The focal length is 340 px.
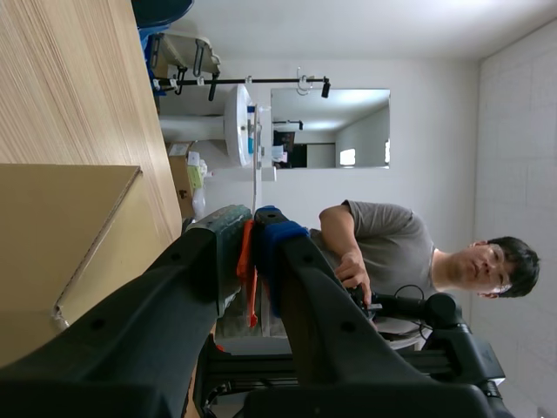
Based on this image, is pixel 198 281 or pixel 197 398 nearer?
pixel 198 281

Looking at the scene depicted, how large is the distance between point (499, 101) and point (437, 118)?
1.301 ft

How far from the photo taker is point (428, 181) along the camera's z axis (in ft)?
8.382

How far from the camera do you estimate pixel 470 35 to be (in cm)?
203.3

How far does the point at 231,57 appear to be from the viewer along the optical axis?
233.6cm

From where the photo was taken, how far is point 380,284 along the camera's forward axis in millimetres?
1055

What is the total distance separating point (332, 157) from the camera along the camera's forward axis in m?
2.690

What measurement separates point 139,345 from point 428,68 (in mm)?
2799

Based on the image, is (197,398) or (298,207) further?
(298,207)

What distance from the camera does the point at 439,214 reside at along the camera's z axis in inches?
101.95

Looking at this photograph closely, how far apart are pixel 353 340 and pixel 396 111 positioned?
8.701ft

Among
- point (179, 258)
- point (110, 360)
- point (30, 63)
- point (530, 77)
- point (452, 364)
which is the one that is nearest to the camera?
point (110, 360)

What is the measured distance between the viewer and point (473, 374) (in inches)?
32.06

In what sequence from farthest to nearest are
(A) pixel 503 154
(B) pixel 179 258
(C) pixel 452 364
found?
(A) pixel 503 154, (C) pixel 452 364, (B) pixel 179 258

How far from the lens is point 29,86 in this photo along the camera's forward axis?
0.808 feet

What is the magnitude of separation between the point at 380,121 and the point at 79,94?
2.477 meters

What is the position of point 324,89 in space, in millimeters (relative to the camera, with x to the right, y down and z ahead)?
(207, -602, 1738)

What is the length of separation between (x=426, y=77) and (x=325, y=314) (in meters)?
2.763

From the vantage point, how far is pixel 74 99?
0.994ft

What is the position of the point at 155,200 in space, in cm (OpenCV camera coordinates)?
(-19.5, -0.9, 51.6)

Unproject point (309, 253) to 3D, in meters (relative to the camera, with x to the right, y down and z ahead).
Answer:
(0.007, 0.013, 0.092)

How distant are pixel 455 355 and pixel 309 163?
196.6cm

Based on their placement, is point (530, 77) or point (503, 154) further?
point (503, 154)
